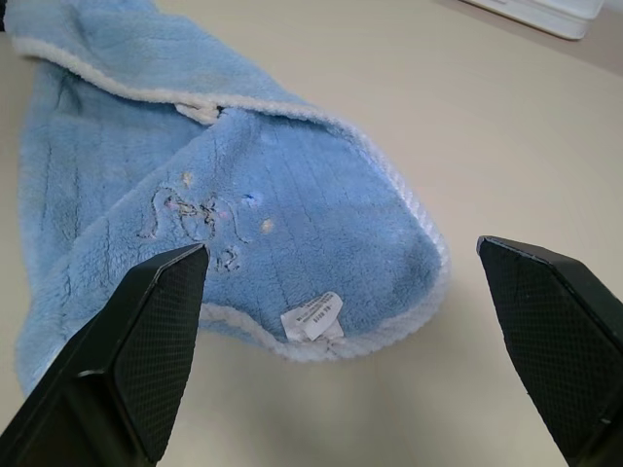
the small white tag at (x=310, y=321) how wide
I need it in mm. Roughly is fine.
22
Depth estimate for the small white tag at (x=310, y=321), please. I need it in mm. Roughly is fine.
150
